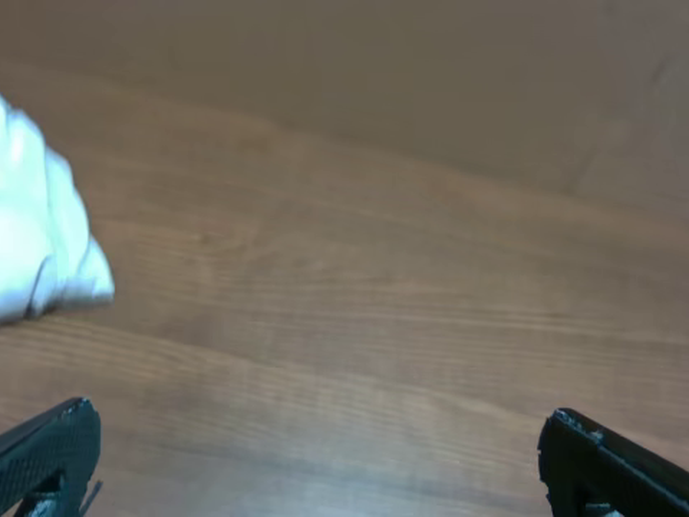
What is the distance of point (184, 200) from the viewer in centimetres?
45.5

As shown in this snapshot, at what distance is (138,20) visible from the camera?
533 millimetres

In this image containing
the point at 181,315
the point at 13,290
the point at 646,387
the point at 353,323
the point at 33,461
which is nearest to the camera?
the point at 33,461

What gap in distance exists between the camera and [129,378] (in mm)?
310

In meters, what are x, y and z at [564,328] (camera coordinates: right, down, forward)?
(0.216, 0.069, 0.468)

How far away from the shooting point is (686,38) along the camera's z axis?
0.531 m

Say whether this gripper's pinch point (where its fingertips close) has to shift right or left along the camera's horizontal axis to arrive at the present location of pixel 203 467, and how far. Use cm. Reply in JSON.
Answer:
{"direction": "left", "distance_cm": 8.2}

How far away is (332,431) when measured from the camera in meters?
0.323

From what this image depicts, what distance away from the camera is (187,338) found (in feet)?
1.133

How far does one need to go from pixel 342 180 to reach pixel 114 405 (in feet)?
1.157

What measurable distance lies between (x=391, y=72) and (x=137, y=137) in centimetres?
30.7

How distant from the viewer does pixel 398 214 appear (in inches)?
21.06

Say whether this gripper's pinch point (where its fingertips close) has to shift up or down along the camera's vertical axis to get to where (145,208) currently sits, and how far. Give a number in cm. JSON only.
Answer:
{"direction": "up", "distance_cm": 8.1}

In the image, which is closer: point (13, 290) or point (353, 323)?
point (13, 290)

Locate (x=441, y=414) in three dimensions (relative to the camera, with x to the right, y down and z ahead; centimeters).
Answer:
(7.3, 11.9, 35.8)

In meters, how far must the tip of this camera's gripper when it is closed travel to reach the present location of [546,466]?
0.047

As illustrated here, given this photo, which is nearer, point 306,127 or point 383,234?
point 383,234

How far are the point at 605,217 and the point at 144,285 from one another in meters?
0.601

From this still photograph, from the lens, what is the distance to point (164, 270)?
385 millimetres

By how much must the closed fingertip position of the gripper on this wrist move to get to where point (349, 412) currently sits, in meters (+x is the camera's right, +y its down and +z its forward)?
(0.009, 0.078, 0.243)

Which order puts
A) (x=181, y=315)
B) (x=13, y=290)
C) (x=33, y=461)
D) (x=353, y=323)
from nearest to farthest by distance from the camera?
(x=33, y=461) → (x=13, y=290) → (x=181, y=315) → (x=353, y=323)

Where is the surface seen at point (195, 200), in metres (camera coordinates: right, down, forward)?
(-0.149, -0.058, 0.459)

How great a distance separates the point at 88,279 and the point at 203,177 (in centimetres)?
19.1

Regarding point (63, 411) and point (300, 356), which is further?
point (300, 356)

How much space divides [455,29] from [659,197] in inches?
15.54

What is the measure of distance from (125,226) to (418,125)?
0.386m

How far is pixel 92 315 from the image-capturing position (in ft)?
1.103
